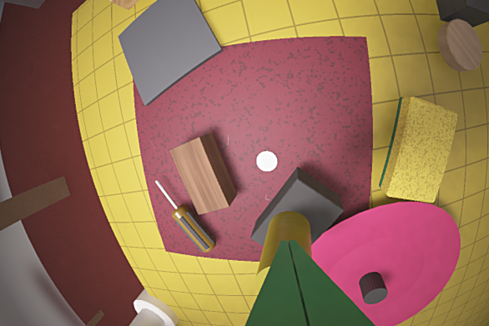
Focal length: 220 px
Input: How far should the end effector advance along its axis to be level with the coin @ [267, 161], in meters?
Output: About 0.10 m.
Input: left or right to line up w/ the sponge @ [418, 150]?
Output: Right.
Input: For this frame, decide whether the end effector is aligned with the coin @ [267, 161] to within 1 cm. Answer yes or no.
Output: No.
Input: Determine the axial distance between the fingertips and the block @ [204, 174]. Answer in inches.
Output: About 3 in.
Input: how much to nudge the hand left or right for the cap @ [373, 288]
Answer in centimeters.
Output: Right by 11 cm.
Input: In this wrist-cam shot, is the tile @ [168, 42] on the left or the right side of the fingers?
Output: Left.
